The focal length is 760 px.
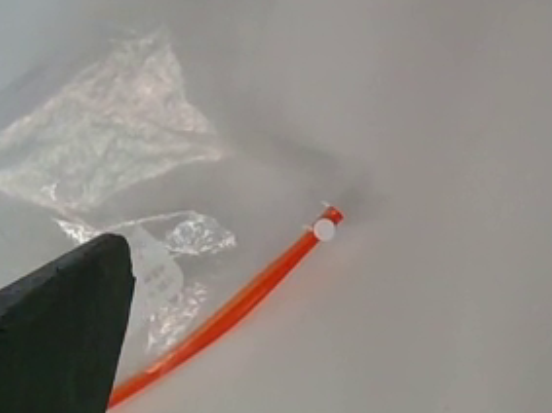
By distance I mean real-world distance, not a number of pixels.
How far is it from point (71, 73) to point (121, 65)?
0.052 metres

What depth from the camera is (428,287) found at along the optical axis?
56.0 cm

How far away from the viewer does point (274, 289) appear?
59.7cm

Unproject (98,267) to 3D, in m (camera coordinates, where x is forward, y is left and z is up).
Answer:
(0.134, 0.029, -0.010)

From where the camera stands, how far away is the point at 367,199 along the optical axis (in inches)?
23.62

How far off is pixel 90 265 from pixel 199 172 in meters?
0.529

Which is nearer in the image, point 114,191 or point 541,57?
point 541,57

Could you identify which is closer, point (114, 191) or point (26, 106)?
point (114, 191)

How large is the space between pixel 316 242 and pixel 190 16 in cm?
28.1

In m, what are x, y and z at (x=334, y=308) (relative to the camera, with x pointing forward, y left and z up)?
(0.577, -0.045, -0.076)

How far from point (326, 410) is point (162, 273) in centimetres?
17.3

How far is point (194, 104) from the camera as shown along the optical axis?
0.685 meters

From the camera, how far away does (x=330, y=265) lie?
23.22 inches

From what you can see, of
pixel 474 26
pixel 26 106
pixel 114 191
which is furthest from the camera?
pixel 26 106

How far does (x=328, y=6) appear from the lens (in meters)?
0.681

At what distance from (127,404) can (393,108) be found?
30.7cm

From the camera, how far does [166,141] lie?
0.679 metres

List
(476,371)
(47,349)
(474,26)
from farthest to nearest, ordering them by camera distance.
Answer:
(474,26)
(476,371)
(47,349)

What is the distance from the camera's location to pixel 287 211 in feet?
2.028

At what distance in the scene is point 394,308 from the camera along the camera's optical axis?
1.844ft

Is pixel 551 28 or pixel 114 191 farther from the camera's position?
pixel 114 191

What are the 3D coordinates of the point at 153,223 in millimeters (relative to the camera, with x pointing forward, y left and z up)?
(650, 100, -13)

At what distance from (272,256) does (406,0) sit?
0.836 ft
